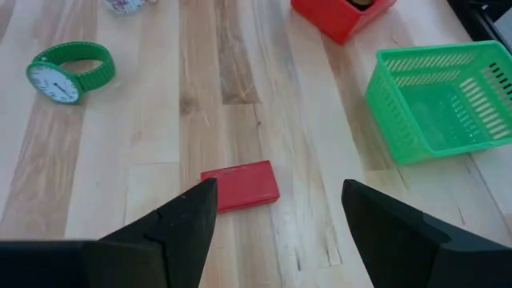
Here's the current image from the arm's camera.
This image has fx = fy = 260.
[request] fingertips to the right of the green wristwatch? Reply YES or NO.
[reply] YES
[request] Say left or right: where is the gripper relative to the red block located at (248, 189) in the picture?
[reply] right
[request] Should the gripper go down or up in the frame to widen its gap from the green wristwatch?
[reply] down
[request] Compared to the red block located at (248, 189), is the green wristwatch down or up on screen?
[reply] up
